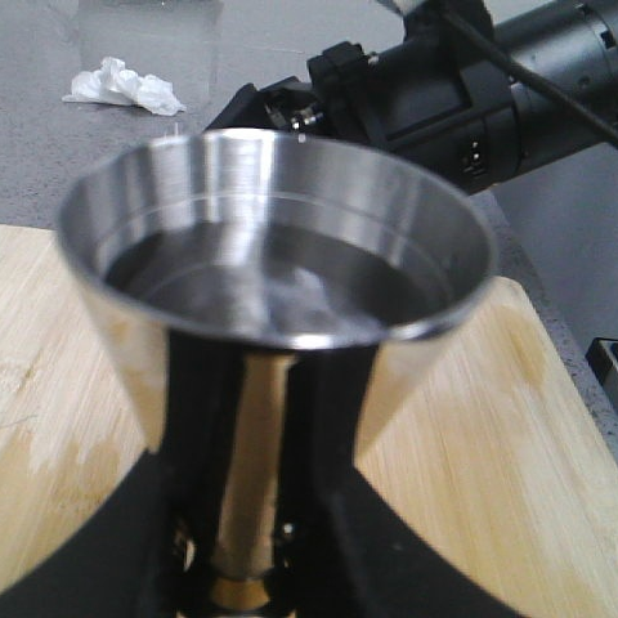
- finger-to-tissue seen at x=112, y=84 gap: 429 mm
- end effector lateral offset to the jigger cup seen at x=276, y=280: 5 mm to the right
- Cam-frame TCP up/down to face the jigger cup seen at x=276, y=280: up
